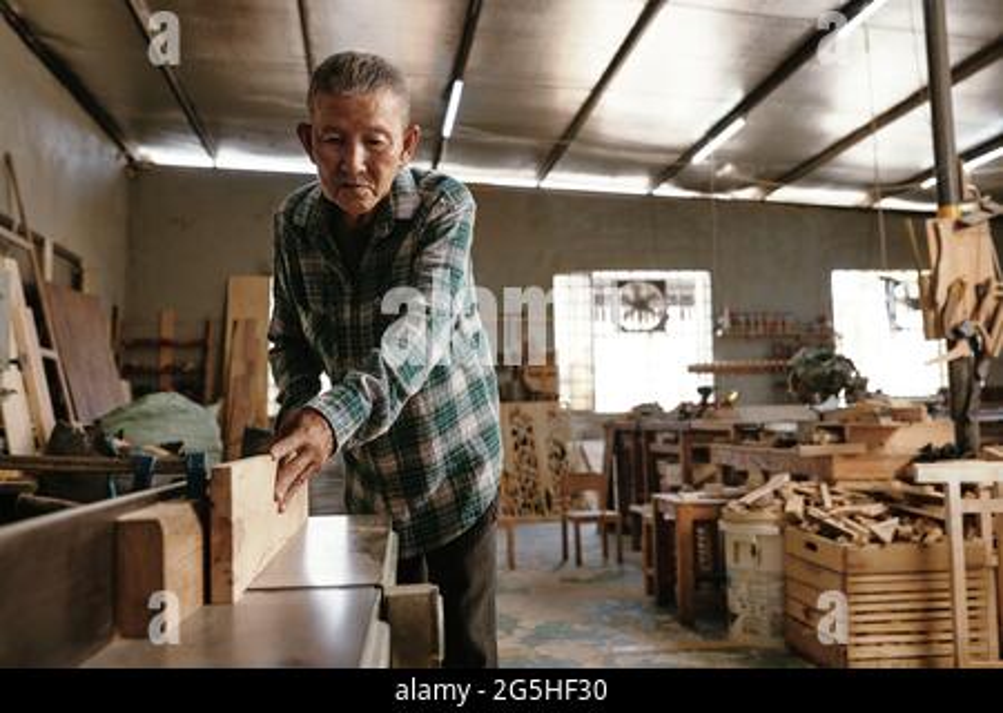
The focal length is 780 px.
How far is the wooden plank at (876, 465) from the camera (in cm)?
325.8
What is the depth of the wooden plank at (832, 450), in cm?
329.3
